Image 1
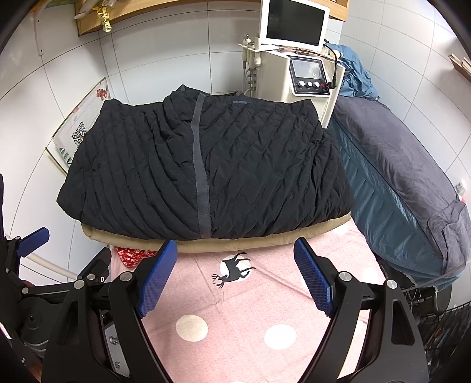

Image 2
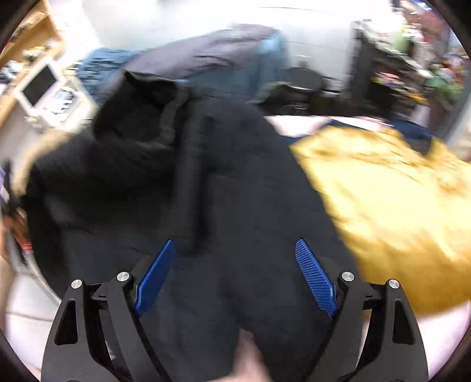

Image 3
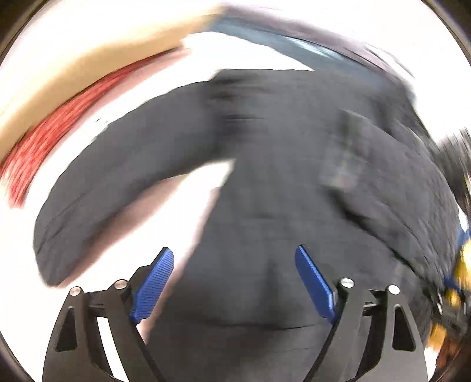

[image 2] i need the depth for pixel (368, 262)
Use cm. Approximately 13.7 cm
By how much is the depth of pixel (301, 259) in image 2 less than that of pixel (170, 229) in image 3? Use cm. 6.5 cm
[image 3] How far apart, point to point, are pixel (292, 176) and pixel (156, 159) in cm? Approximately 14.4 cm
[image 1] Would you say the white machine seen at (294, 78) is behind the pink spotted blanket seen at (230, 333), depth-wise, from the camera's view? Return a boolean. True
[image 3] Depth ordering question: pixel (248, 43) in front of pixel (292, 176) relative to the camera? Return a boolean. False
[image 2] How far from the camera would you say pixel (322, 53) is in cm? Approximately 86.0 cm
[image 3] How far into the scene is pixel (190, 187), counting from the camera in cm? Approximately 17.9 cm
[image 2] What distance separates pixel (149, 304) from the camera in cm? Approximately 6.3 cm
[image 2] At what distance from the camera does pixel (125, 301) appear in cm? Approximately 5.1 cm
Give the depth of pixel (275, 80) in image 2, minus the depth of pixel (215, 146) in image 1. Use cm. 52.1 cm
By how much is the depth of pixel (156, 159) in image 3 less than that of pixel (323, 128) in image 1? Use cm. 12.5 cm
